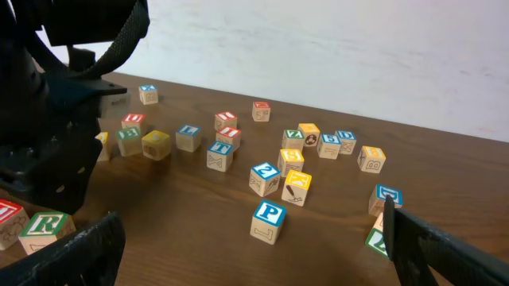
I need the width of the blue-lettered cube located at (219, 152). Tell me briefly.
To fit around the blue-lettered cube located at (219, 152), the fingers should spread 38 millimetres.
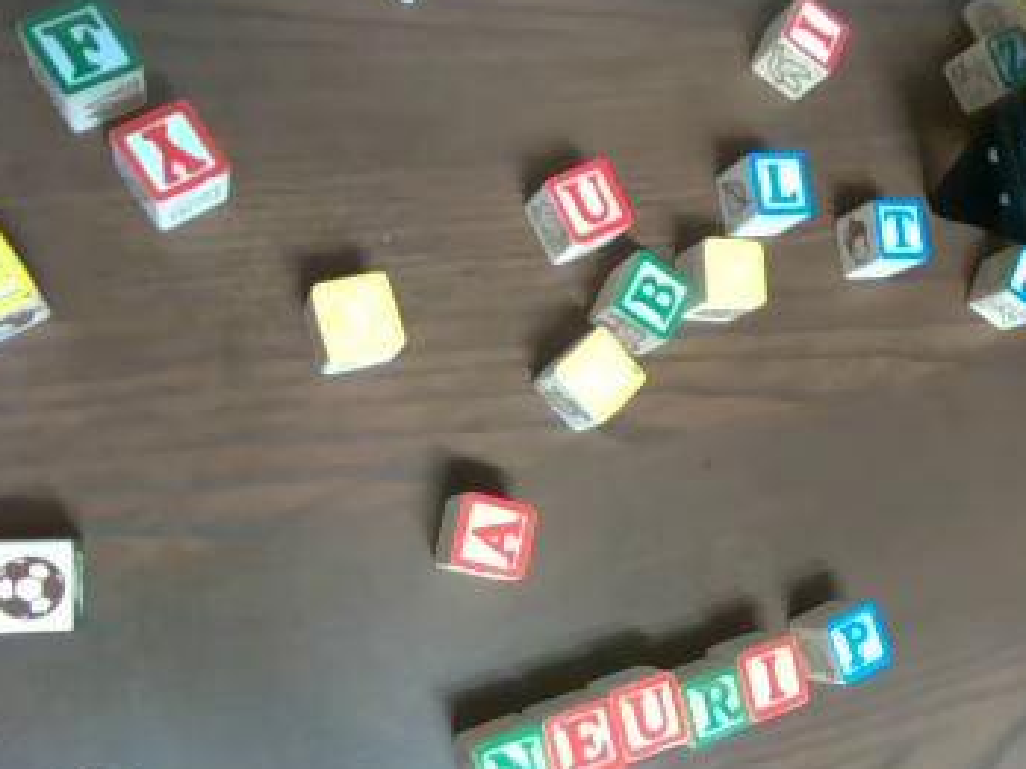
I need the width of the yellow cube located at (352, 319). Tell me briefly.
To fit around the yellow cube located at (352, 319), the fingers should spread 33 millimetres.
